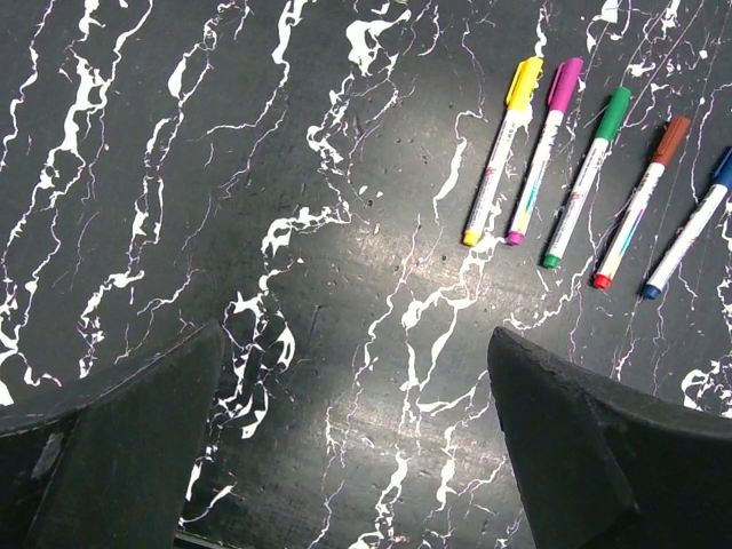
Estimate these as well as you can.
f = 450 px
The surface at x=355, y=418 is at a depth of 11.9 inches.
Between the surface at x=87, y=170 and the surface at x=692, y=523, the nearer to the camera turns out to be the surface at x=692, y=523.
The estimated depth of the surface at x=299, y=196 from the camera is 12.0 inches.
